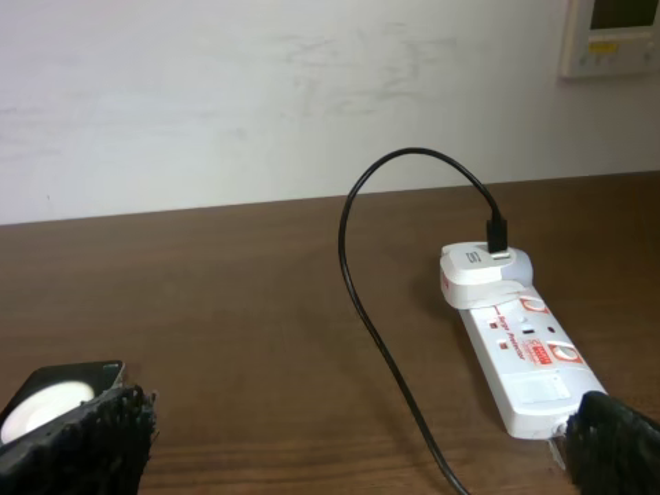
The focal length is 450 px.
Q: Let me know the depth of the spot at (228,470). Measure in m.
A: It's roughly 0.276m from the lens.
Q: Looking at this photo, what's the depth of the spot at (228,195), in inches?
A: Depth: 24.7in.
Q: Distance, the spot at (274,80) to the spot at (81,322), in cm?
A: Just about 34.3cm.
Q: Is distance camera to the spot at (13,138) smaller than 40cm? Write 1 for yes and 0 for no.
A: 0
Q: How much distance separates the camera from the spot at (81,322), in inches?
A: 16.8in.
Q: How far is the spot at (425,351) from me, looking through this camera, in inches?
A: 13.7in from the camera.
